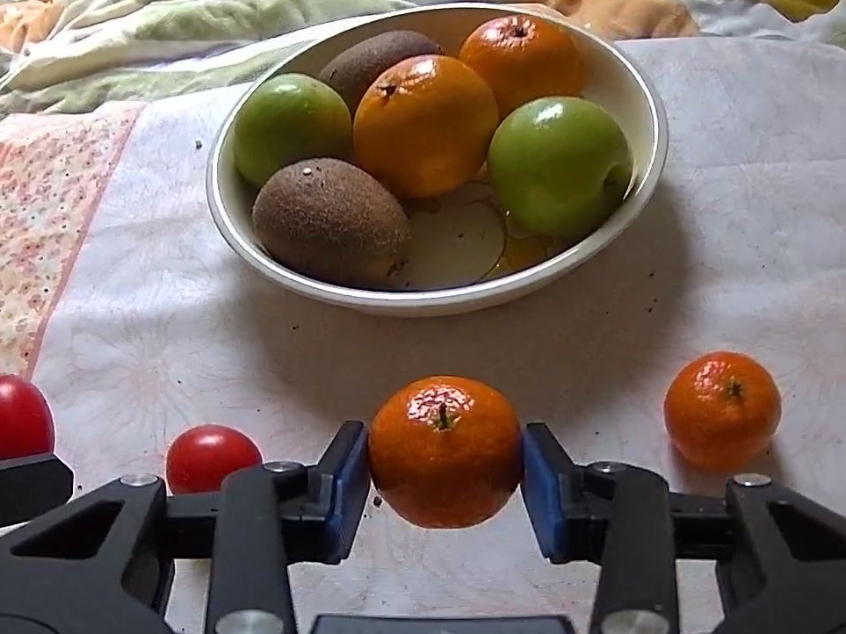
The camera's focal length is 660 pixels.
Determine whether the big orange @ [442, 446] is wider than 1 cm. yep
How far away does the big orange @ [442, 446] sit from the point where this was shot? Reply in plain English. Looking through the camera, the big orange @ [442, 446] is about 11.8 cm away.
